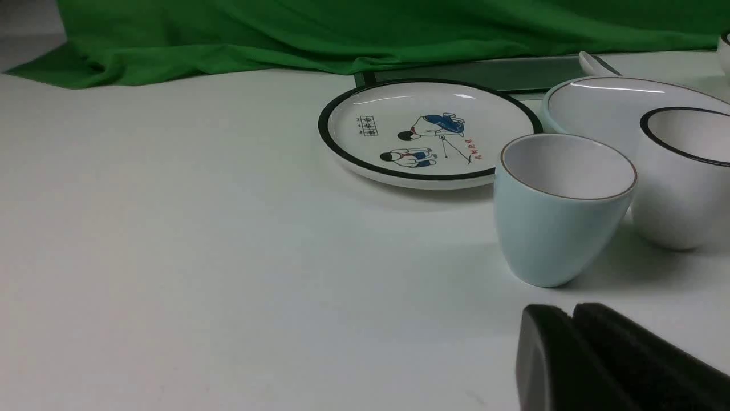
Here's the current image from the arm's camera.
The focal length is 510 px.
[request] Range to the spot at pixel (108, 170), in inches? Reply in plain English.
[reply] The z-distance from the camera to the spot at pixel (108, 170) is 16.7 in.
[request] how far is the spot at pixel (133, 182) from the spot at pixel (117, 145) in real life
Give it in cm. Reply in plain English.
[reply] The distance from the spot at pixel (117, 145) to the spot at pixel (133, 182) is 6.9 cm.
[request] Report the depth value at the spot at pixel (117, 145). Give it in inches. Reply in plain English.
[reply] In this image, the depth of the spot at pixel (117, 145) is roughly 18.0 in.
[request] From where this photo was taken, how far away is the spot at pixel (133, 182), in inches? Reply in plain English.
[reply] The spot at pixel (133, 182) appears at a camera distance of 16.1 in.
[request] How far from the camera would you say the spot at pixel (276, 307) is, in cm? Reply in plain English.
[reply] The depth of the spot at pixel (276, 307) is 30.0 cm.
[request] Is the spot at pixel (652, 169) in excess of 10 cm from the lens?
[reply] Yes.
